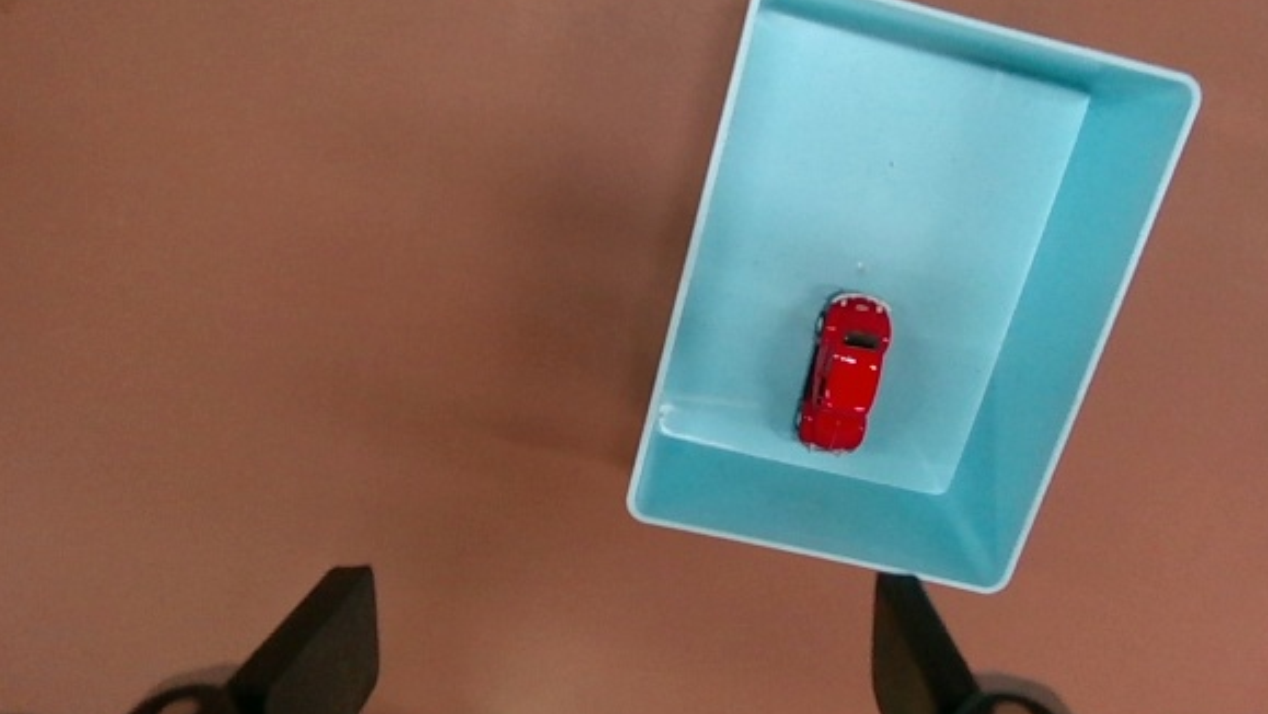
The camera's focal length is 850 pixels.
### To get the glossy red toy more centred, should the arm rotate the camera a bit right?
Yes

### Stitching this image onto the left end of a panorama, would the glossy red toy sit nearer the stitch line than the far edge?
Yes

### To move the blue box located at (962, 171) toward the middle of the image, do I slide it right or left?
Left

